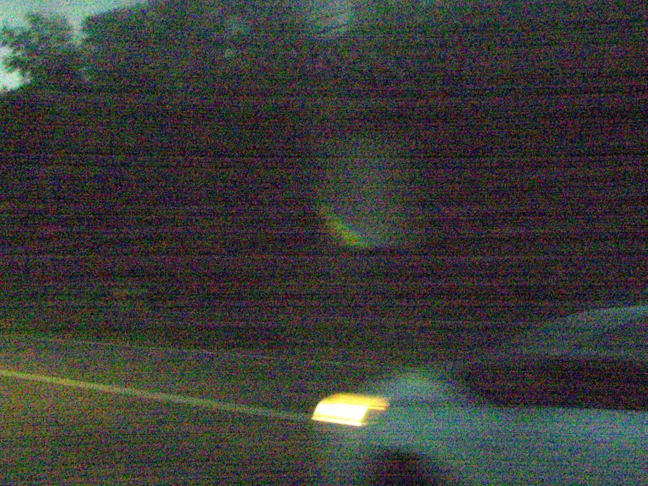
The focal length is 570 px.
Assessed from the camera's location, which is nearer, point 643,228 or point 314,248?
point 643,228

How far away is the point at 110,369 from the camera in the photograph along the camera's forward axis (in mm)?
10027

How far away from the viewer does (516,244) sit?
13.7 meters

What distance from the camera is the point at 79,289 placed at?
68.1ft

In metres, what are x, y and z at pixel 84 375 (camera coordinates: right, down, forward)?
(-3.81, 2.04, 9.41)

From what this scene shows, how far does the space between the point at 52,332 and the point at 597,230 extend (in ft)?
49.4

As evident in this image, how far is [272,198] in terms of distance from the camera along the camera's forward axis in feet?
62.5

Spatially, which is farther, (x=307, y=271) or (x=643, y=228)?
(x=307, y=271)

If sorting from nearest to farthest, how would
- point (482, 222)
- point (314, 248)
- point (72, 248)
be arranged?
point (482, 222) → point (314, 248) → point (72, 248)

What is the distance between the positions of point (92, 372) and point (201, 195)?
39.1 feet

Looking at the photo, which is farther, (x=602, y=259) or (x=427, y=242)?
(x=427, y=242)

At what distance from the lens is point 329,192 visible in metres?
12.3

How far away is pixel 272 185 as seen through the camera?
19.1 metres

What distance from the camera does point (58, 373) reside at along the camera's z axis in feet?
31.8

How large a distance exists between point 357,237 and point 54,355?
673 cm

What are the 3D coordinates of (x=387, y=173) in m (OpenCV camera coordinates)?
(1.53, -1.57, 13.71)

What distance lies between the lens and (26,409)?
6.94 meters

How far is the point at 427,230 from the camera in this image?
1523 centimetres

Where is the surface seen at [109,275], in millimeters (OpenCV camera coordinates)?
(-8416, 1268, 23399)

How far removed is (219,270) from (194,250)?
171cm

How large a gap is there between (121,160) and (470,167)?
1523 cm

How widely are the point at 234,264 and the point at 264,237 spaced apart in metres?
1.41

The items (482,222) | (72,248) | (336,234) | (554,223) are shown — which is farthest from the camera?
(72,248)
